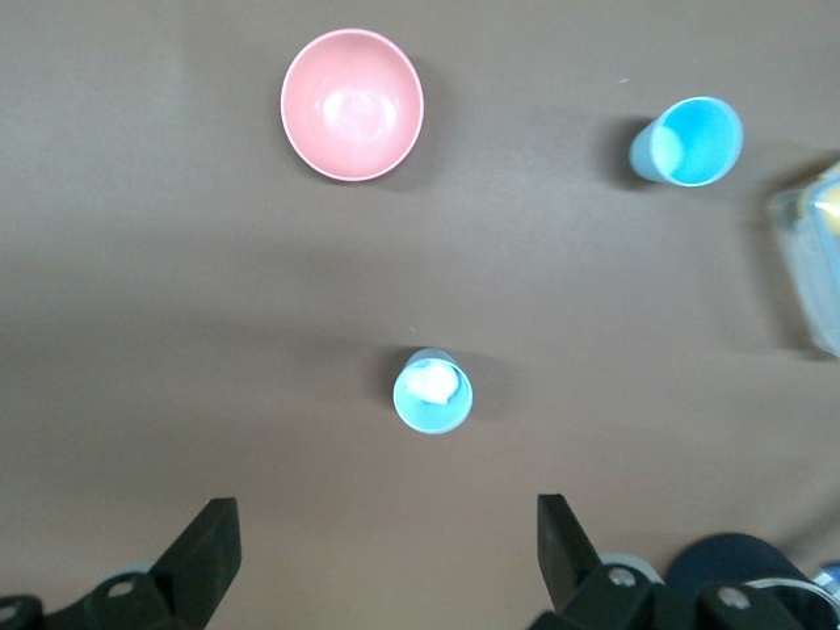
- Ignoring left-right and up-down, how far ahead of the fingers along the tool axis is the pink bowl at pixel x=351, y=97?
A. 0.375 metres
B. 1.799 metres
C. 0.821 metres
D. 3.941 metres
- A
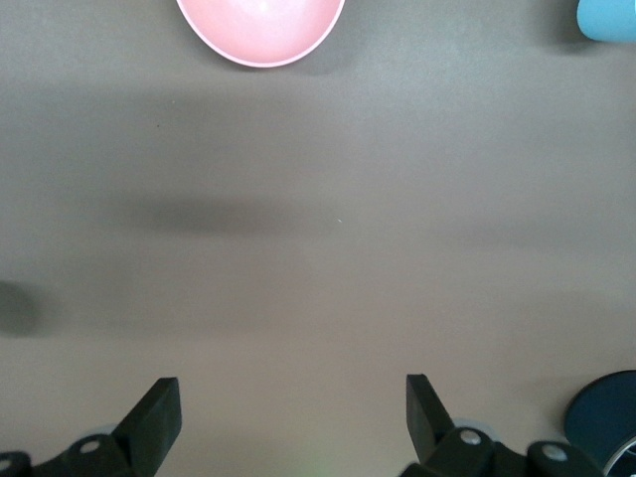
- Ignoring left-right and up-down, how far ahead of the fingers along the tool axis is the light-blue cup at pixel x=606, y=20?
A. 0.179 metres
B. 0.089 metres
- A
